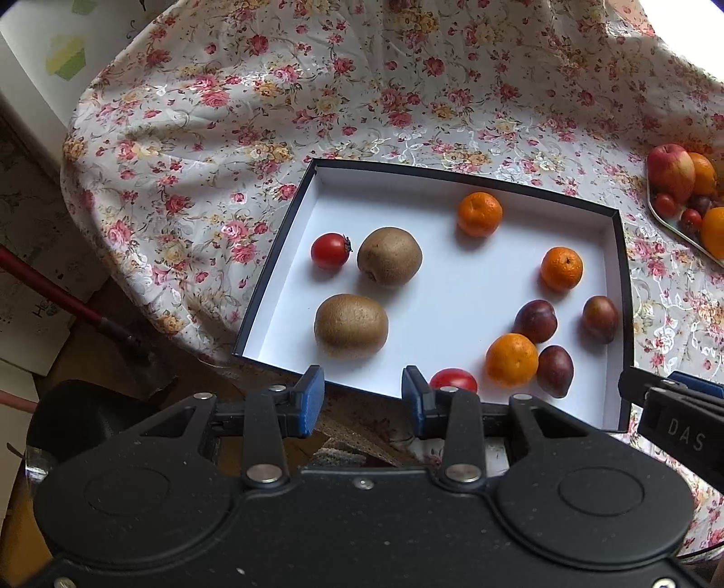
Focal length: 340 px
<question>If the small orange fruit at (511,358) were dragged vertically to the bottom of the photo, would the bottom-left quarter contain it?</question>
<answer>no</answer>
<question>Working right-to-left across the frame, which of the small orange fruit at (511,358) and the red tomato at (330,249) gets handled last, the red tomato at (330,249) or the small orange fruit at (511,358)?</question>
<answer>the red tomato</answer>
